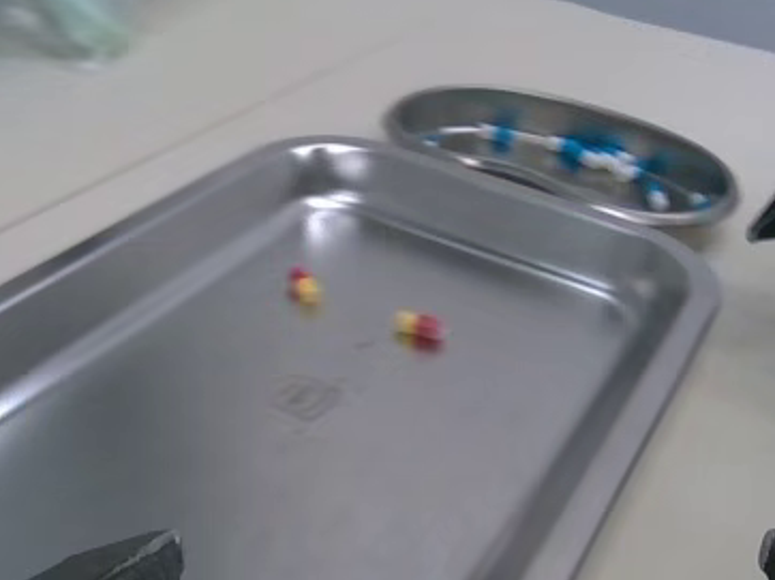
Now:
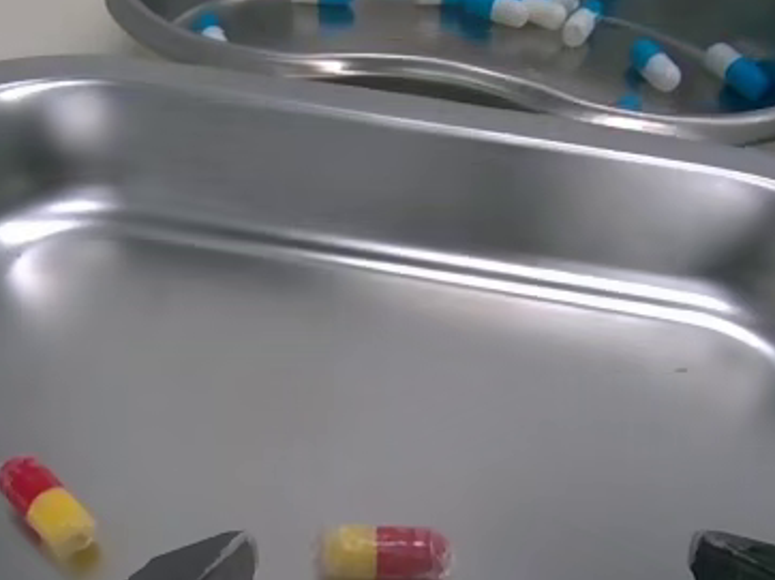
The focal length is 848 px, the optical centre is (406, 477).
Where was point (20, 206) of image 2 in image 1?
[321, 193]
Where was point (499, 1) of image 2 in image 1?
[585, 153]
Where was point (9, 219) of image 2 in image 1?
[315, 197]
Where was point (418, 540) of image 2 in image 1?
[434, 322]
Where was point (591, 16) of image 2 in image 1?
[638, 170]
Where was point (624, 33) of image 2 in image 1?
[650, 180]
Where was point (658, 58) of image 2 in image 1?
[656, 193]
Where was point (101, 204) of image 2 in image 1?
[356, 200]
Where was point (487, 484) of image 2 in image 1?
[473, 323]
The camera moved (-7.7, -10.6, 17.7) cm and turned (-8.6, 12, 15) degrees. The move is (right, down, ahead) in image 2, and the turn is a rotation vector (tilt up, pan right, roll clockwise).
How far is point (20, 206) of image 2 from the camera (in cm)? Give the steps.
Same point in image 1: (321, 193)
Lens distortion: small
Corrected for the turn = (321, 193) rotated by (8.6, -12, -15) degrees = (26, 84)
Disparity in y = 84 - 206 = -122 px
Pixels from centre = 84 - 477 = -393 px
Depth = (focal length × move down - pixels from centre × move ahead) / disparity = (848 × (-10.6) - (-393) × 17.7) / (-122) = (-8988.8 - (-6956.1)) / (-122) = -2032.7 / (-122) = 16.7 cm
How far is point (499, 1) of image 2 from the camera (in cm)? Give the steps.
Same point in image 1: (585, 153)
Lens distortion: small
Corrected for the turn = (585, 153) rotated by (8.6, -12, -15) degrees = (301, -12)
Disparity in x = 301 - 499 = -198 px
Pixels from centre = 301 - 406 = -105 px
Depth = (focal length × move right - pixels from centre × move ahead) / disparity = (848 × (-7.7) - (-105) × 17.7) / (-198) = (-6529.6 - (-1858.5)) / (-198) = -4671.1 / (-198) = 23.6 cm
